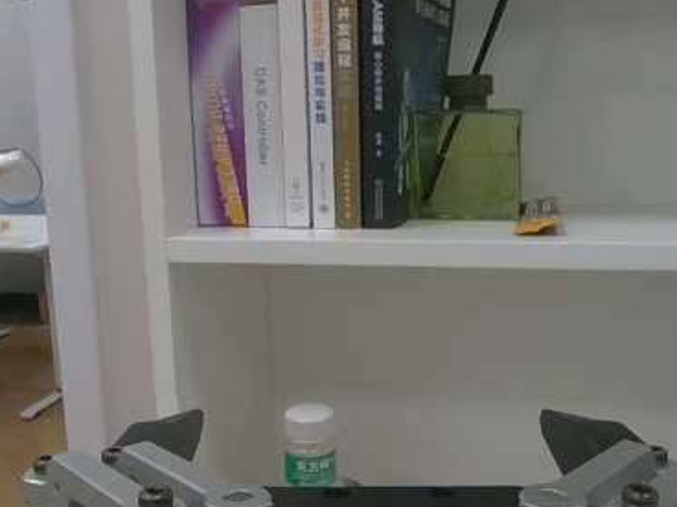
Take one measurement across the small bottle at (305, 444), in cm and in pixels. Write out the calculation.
Actual size ≈ 3.7 cm
Endpoints: (286, 444), (333, 444)
Apparent size = 333 − 286 = 47 px
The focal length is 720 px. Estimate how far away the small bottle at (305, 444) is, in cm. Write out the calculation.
Distance from the camera = focal length × actual size / apparent size = 720 × 3.7 / 47 = 56.7 cm
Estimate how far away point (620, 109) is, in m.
0.671
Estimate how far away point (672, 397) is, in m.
0.709
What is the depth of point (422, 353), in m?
0.754
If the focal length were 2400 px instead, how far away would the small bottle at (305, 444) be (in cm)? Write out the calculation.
Distance from the camera = focal length × actual size / apparent size = 2400 × 3.7 / 47 = 188.9 cm
